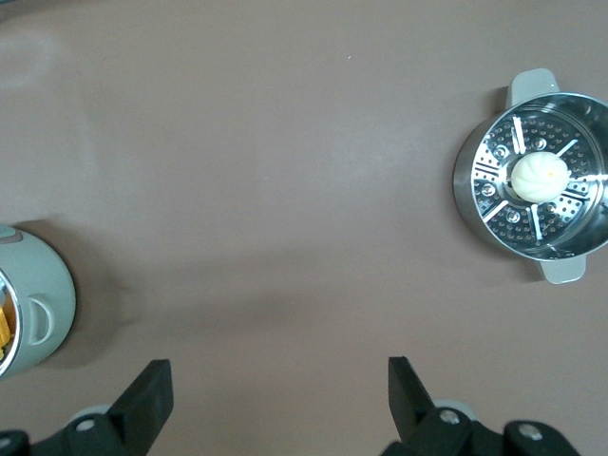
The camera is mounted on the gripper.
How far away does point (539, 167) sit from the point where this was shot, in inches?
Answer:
21.9
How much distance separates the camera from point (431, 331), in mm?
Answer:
623
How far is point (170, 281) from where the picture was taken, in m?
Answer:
0.639
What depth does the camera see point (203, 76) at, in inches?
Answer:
23.7
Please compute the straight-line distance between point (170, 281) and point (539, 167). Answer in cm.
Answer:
62.5
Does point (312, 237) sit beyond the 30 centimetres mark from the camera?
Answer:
yes
